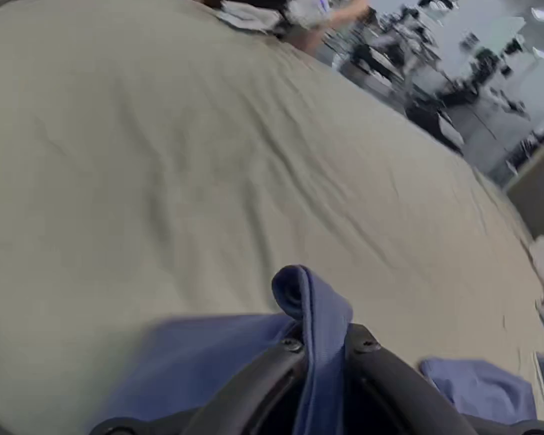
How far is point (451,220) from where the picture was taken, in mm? Somewhere near 588 mm.
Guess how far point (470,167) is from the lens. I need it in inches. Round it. It's 41 in away.
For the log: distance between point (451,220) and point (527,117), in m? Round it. Roughly 2.75 m.
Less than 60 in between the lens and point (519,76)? No.
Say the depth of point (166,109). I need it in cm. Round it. It's 39 cm away.
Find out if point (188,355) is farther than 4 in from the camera Yes.
